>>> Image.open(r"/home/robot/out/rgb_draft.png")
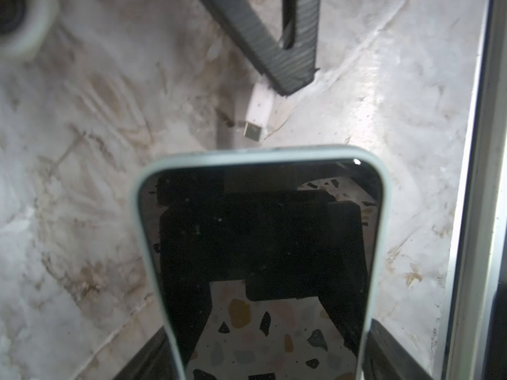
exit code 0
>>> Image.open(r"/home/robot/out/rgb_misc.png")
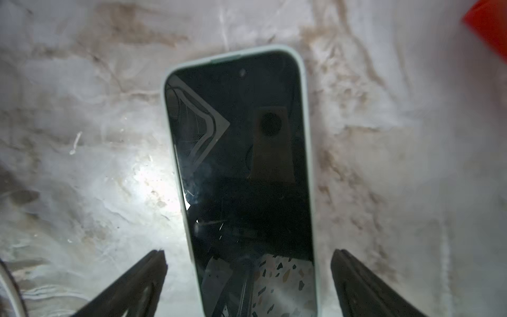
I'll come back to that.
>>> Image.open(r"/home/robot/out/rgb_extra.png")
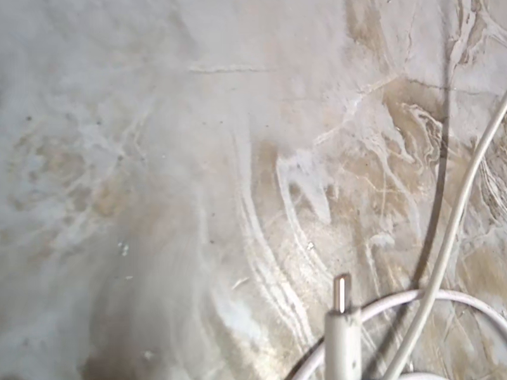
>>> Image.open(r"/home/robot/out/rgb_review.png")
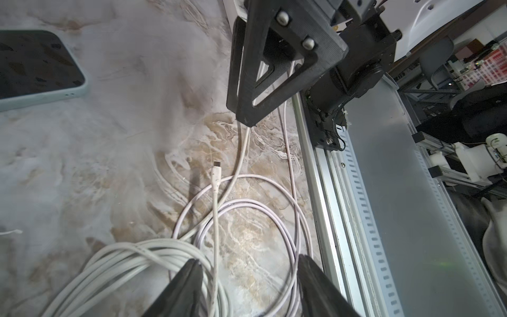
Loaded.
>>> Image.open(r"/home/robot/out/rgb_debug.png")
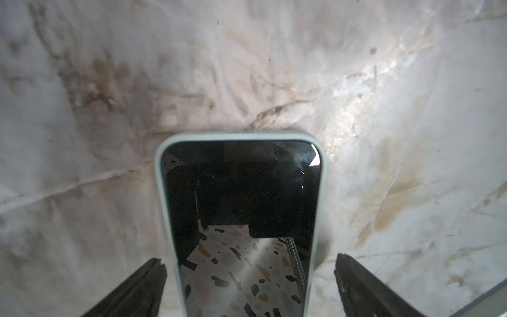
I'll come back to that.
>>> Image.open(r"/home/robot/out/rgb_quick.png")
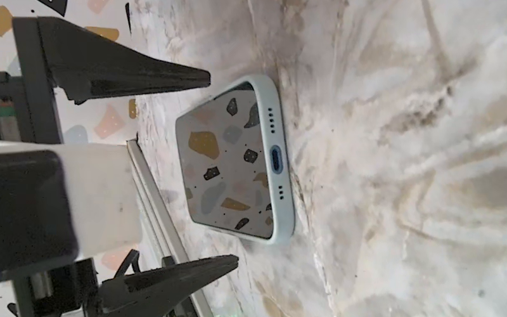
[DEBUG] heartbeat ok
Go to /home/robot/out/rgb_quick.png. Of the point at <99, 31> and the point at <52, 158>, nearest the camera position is the point at <52, 158>.
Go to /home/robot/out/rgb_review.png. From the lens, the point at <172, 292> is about 6.9 cm away.
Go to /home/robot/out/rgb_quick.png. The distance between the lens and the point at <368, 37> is 13.4 cm.
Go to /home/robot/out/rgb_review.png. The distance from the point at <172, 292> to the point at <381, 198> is 43.3 cm.
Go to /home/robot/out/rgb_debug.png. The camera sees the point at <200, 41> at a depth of 6.8 cm.
